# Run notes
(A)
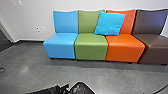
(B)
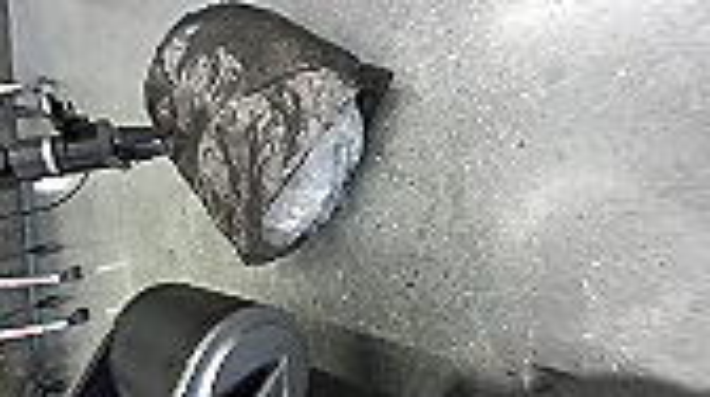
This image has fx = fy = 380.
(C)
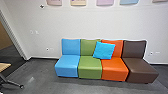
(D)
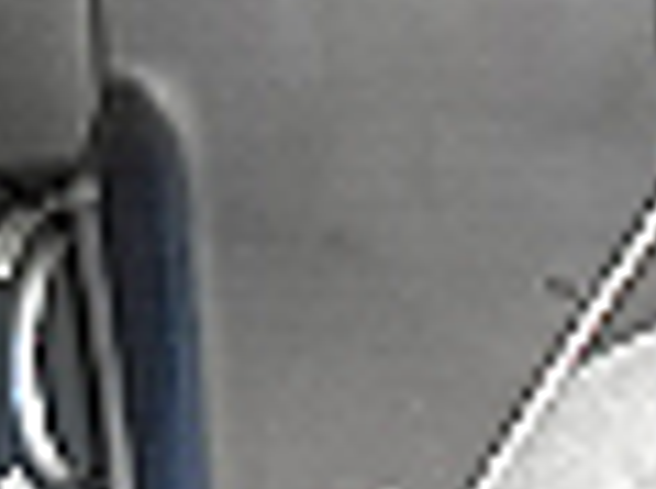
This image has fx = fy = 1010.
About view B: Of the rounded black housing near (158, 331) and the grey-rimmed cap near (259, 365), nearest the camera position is the grey-rimmed cap.
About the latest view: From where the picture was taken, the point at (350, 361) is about 41.7 cm away.
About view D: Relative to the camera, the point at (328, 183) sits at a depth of 41.4 cm.
